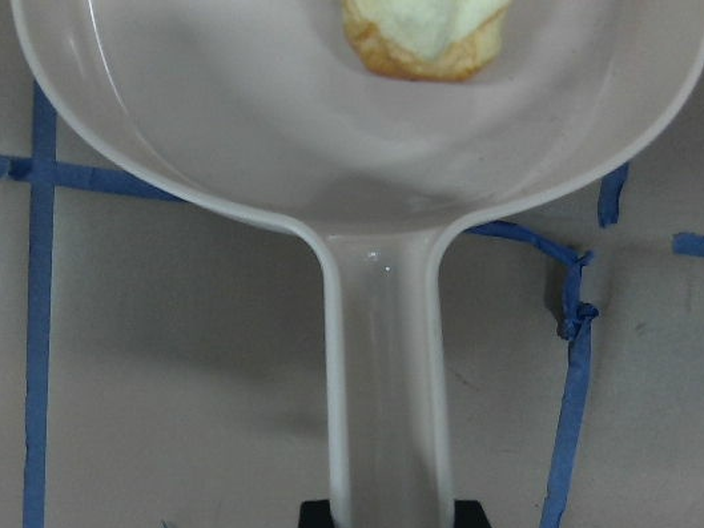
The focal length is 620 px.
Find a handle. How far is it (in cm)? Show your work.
Pixel: (389, 442)
Opposite edges: (329, 440), (447, 434)
Apparent size = sqrt((447 - 329)^2 + (440 - 434)^2) = 118 px
Physical size ≈ 3.0 cm
Distance = focal length * physical size / apparent size = 620 * 3.0 / 118 = 15.8 cm
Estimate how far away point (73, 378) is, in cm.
27.1
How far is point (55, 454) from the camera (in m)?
0.276
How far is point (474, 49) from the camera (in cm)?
21.7
